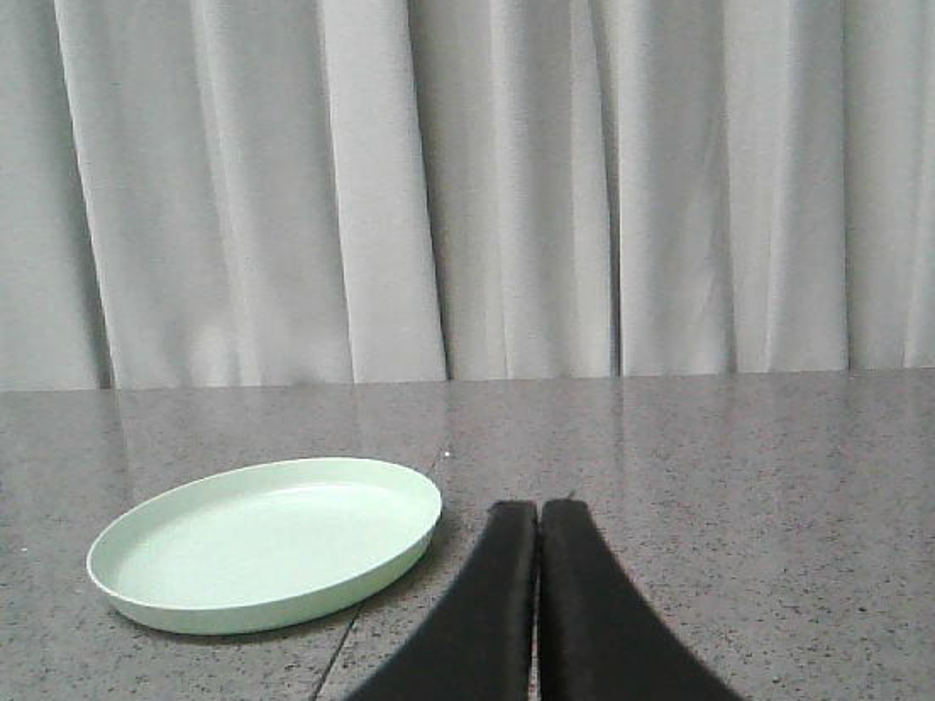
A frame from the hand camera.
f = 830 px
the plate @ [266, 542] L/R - left
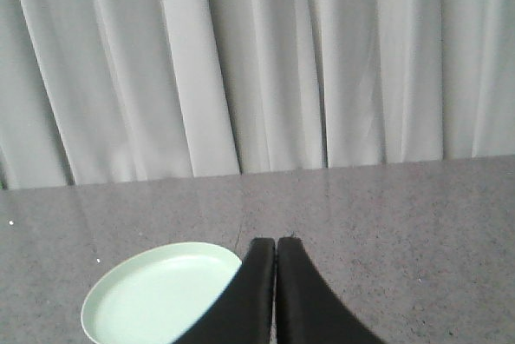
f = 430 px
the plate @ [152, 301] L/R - left
